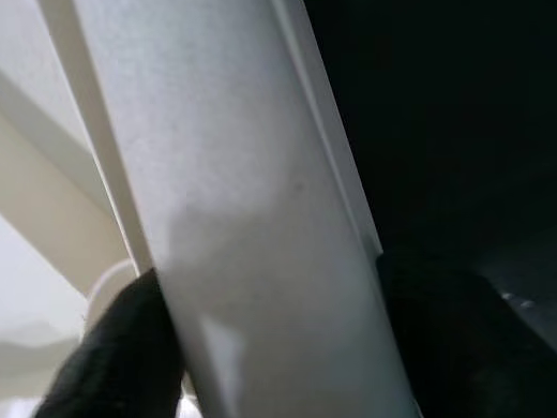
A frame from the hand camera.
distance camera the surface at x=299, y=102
Approx. 72 millimeters.
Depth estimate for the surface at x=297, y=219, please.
Approx. 69 millimeters.
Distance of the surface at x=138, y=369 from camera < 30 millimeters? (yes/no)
No.
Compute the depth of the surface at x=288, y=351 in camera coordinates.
Approx. 71 millimeters.
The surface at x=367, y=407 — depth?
Approx. 70 millimeters.
